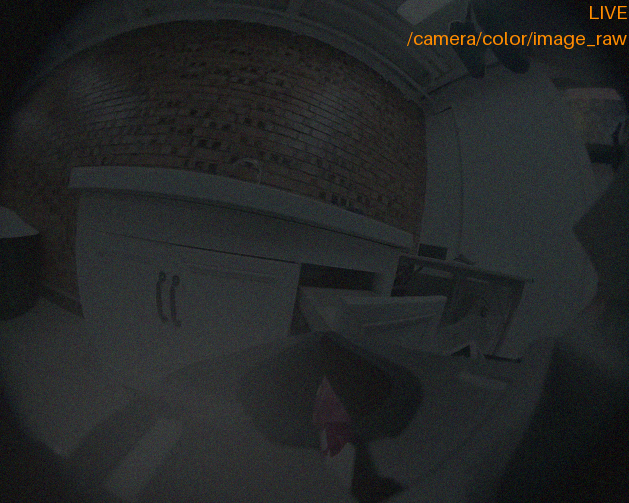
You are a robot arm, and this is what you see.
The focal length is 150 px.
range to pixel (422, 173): 1153 millimeters
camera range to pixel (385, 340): 216 millimeters
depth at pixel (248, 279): 323 millimeters
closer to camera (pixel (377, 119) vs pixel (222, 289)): Pixel (222, 289)
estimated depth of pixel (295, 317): 374 millimeters
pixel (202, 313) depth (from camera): 291 millimeters
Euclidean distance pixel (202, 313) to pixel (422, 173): 1769 millimeters
